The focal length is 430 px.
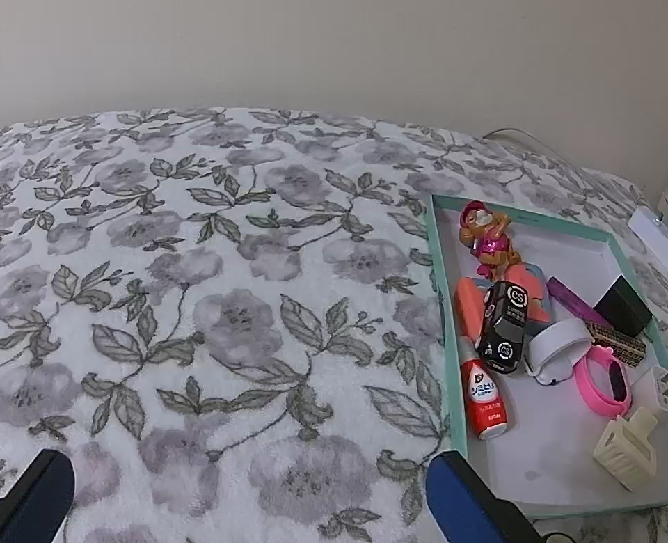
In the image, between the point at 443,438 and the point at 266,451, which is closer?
the point at 266,451

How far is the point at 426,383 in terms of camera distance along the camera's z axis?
0.296m

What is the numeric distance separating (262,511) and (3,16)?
2.762ft

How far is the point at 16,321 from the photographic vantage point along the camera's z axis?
29.4 cm

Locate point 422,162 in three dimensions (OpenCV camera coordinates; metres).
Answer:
(0.113, -0.136, 0.516)

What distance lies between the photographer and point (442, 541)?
0.709 ft

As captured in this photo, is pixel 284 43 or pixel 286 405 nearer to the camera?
pixel 286 405

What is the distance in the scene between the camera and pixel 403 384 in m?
0.294

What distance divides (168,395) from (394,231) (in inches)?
10.13

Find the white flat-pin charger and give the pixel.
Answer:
(667, 390)

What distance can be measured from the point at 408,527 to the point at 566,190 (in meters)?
0.497

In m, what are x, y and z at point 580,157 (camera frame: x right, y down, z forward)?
(0.423, -0.202, 0.622)

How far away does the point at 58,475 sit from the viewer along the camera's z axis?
81mm

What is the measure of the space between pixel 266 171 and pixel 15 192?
1.075 ft

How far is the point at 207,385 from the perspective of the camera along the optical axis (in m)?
0.276

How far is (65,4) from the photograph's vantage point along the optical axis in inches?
19.41

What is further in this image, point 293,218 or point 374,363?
point 293,218

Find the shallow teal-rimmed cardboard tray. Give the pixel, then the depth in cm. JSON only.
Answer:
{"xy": [545, 447], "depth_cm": 26.5}

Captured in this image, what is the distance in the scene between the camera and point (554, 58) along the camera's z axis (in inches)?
20.73
